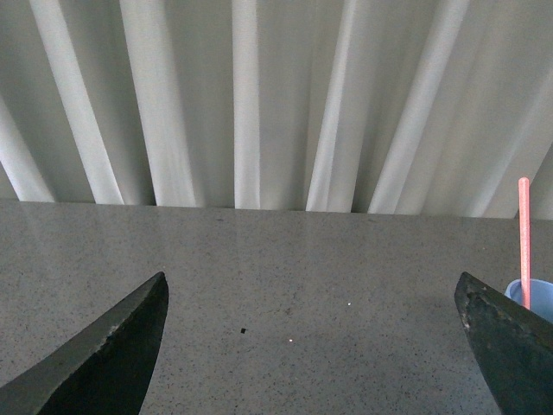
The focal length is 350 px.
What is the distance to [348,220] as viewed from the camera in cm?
64.4

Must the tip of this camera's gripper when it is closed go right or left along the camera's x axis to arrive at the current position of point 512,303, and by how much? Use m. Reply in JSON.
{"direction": "right", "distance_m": 0.048}

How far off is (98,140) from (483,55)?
2.044ft

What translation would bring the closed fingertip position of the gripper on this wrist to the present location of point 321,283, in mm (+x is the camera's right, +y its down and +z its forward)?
(57, 81, 398)

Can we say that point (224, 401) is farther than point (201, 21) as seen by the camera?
No

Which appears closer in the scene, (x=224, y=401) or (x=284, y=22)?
(x=224, y=401)

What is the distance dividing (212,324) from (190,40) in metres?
0.409

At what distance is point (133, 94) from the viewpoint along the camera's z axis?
0.574 meters

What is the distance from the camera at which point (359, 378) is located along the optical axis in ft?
1.231

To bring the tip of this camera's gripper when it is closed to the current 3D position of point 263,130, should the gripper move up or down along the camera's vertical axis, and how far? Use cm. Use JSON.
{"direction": "up", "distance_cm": 15.5}

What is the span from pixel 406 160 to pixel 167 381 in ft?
1.570

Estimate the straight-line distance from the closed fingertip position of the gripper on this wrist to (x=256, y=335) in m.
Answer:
0.345

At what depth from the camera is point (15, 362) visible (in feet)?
1.257

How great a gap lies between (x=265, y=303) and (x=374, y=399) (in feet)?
0.571

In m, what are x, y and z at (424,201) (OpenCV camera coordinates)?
(0.287, -0.022, 0.665)

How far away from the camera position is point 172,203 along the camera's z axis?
2.193 feet

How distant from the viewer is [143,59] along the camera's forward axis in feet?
1.650

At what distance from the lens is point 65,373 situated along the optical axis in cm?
6.2

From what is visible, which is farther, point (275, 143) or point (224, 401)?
point (275, 143)

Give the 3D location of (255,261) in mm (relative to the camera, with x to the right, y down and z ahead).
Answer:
(-32, 76, 537)

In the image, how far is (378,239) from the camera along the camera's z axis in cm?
59.5

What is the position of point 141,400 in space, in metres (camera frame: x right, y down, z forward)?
(-0.033, 0.046, 0.084)

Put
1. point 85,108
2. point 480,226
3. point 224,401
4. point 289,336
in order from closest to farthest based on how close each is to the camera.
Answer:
point 224,401, point 289,336, point 85,108, point 480,226

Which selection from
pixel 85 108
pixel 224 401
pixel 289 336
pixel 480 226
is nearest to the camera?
pixel 224 401

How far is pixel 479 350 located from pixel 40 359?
456mm

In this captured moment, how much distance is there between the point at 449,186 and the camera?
656 mm

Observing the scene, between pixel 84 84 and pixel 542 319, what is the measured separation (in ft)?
1.986
